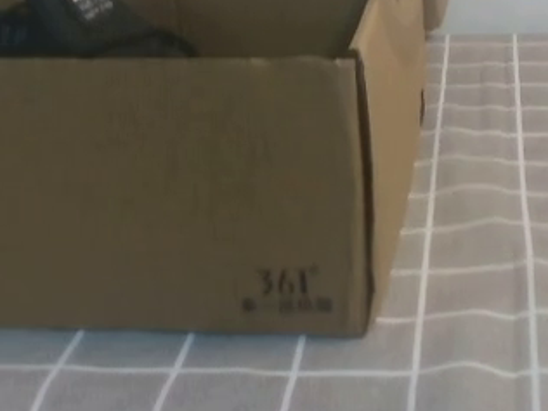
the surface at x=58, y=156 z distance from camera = 406mm
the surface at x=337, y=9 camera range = 572mm
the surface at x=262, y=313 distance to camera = 433mm
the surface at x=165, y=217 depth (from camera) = 413mm
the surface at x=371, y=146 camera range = 396mm
